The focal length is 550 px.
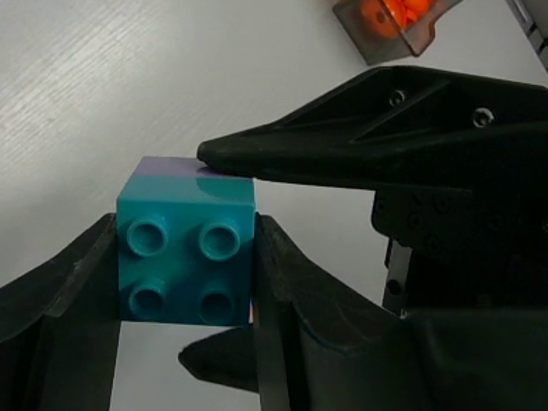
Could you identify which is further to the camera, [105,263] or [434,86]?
[434,86]

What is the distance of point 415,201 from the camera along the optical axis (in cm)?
19.2

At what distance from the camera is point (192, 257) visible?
0.124 metres

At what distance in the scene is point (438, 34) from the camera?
0.630m

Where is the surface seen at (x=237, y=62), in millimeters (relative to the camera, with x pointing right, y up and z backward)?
(-32, 127, -485)

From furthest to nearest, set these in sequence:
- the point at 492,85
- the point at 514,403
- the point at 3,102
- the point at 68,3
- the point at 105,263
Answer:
the point at 68,3, the point at 3,102, the point at 492,85, the point at 105,263, the point at 514,403

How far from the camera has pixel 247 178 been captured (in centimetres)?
14.4

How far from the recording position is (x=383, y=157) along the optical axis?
14.4 centimetres

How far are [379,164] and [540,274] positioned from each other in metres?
0.060

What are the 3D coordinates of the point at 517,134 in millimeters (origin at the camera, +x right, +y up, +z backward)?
(58, 17, -138)

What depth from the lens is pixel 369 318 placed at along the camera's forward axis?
82mm

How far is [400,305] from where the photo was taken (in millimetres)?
215

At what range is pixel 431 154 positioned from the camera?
144 millimetres

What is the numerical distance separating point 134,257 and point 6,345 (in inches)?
2.49

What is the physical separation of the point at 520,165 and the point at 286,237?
0.061m

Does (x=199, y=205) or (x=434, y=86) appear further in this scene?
(x=434, y=86)

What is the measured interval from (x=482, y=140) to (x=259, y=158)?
5.5cm

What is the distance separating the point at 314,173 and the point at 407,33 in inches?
18.09

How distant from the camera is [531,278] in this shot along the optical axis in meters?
0.168

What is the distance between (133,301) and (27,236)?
0.300m

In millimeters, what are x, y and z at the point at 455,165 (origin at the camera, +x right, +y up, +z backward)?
(45, 10, -144)

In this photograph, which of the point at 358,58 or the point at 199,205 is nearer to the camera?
the point at 199,205

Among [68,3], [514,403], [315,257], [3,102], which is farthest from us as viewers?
[315,257]
